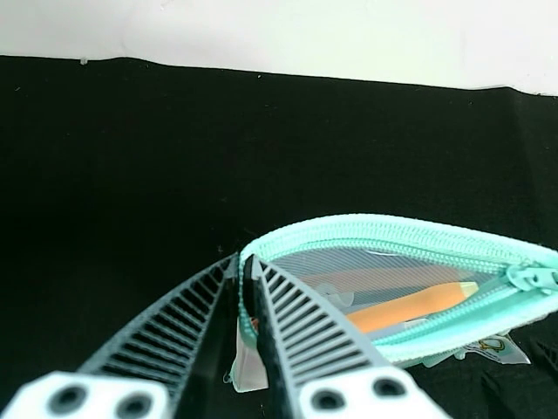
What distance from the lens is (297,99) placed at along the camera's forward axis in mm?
316

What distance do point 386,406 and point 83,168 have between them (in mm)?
287

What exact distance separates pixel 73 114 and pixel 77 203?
0.070 m

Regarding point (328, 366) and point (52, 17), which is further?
point (52, 17)

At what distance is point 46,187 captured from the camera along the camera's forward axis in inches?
11.61

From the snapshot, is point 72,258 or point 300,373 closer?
point 300,373

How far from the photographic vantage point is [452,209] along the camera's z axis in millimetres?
307

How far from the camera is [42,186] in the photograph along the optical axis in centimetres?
29.5

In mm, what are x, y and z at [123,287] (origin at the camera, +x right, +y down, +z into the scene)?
(-111, 57, 281)

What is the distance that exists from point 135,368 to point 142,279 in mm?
211

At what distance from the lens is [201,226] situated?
11.50 inches

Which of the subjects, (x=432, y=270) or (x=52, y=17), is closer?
(x=432, y=270)

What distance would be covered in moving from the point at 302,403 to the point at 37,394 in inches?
1.92

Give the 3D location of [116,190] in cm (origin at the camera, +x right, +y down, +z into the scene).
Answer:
(-12.2, -1.3, 29.6)

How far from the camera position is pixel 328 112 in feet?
1.032

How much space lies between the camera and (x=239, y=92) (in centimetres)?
31.6

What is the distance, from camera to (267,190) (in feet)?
0.982
